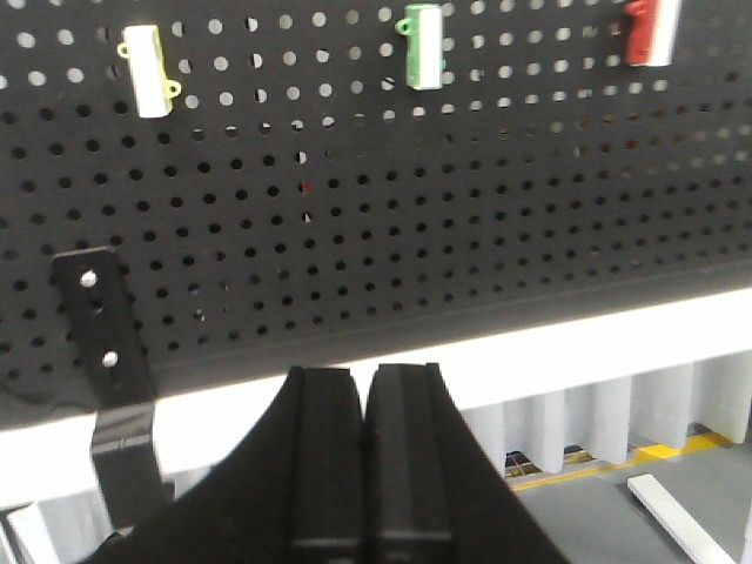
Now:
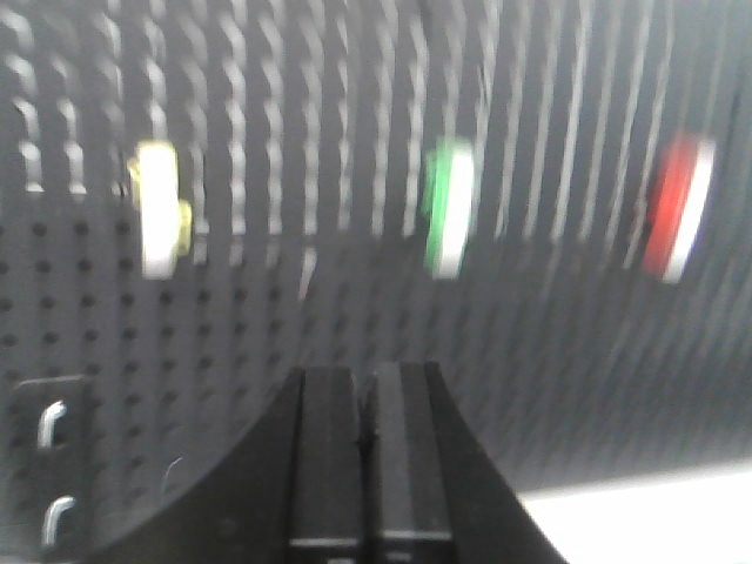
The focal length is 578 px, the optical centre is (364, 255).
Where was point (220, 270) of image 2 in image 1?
[215, 136]
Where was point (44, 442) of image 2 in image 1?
[83, 307]
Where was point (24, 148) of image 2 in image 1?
[20, 38]
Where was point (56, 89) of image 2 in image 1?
out of view
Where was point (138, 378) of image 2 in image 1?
[157, 246]
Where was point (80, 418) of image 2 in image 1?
[111, 285]
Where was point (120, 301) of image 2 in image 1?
[129, 176]
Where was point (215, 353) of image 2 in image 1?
[222, 218]
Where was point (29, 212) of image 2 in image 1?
[35, 98]
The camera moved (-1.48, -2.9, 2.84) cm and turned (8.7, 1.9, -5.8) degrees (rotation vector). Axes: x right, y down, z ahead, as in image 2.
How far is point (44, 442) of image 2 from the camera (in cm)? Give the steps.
Match in image 1: (83, 307)
Lens distortion: small
With the camera's turn undone = (83, 307) rotated by (-8.7, -1.9, 5.8) degrees = (44, 368)
Parallax in y = 368 - 442 = -74 px
Pixels from centre = 368 - 255 = 113 px
Depth = (focal length * move down - pixels from centre * move ahead) / parallax = (578 * (-2.9) - 113 * 2.84) / (-74) = (-1676.2 - 320.92) / (-74) = -1997.12 / (-74) = 27.0 cm
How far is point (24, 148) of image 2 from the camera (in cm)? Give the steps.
Match in image 1: (20, 38)
Lens distortion: small
With the camera's turn undone = (20, 38) rotated by (-8.7, -1.9, 5.8) degrees = (30, 97)
Parallax in y = 97 - 148 = -51 px
Pixels from centre = 97 - 255 = -158 px
Depth = (focal length * move down - pixels from centre * move ahead) / parallax = (578 * (-2.9) - (-158) * 2.84) / (-51) = (-1676.2 - (-448.72)) / (-51) = -1227.48 / (-51) = 24.1 cm
